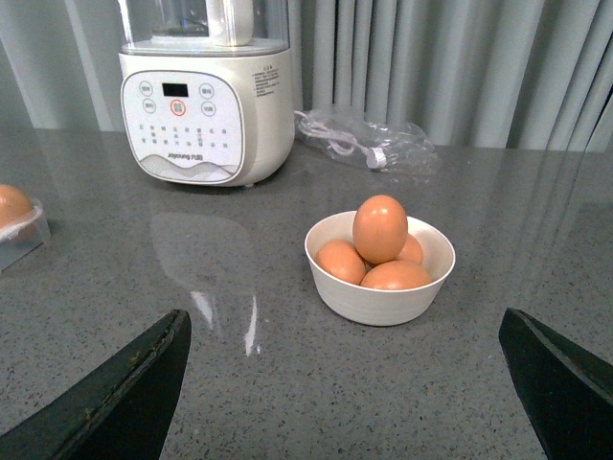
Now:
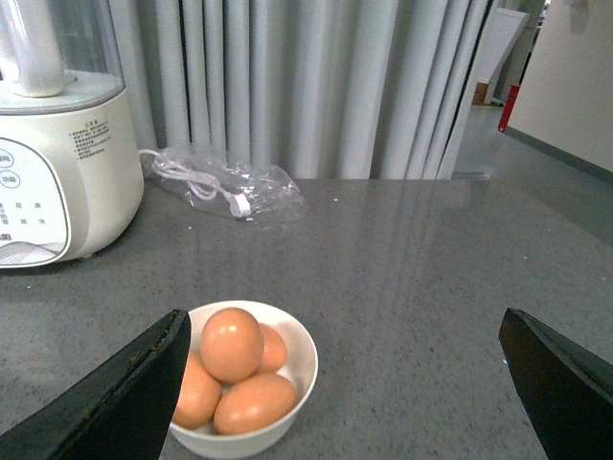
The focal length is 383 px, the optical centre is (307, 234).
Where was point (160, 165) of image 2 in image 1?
[306, 125]
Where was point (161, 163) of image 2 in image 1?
[307, 123]
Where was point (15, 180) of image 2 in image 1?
[212, 110]
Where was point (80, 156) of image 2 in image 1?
[258, 94]
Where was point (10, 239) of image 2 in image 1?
[201, 159]
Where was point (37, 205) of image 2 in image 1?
[224, 131]
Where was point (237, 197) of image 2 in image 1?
[374, 149]
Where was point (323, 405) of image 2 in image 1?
[454, 306]
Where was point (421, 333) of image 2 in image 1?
[560, 270]
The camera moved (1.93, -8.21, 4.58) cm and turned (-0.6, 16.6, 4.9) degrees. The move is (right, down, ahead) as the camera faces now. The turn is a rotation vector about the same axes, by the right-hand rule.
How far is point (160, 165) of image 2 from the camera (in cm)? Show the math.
In image 1: (306, 125)
Lens distortion: small
Without the rotation = (306, 125) rotated by (0.6, -16.6, -4.9) degrees = (181, 121)
Disparity in y = 121 - 165 = -44 px
Pixels from centre = 121 - 234 = -113 px
Depth = (focal length * move down - pixels from centre * move ahead) / disparity = (383 * (-8.21) - (-113) * 4.58) / (-44) = (-3144.43 - (-517.54)) / (-44) = -2626.89 / (-44) = 59.7 cm
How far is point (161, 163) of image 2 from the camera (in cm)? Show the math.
In image 1: (307, 123)
Lens distortion: small
Without the rotation = (307, 123) rotated by (0.6, -16.6, -4.9) degrees = (182, 119)
Disparity in y = 119 - 163 = -44 px
Pixels from centre = 119 - 234 = -115 px
Depth = (focal length * move down - pixels from centre * move ahead) / disparity = (383 * (-8.21) - (-115) * 4.58) / (-44) = (-3144.43 - (-526.7)) / (-44) = -2617.73 / (-44) = 59.5 cm
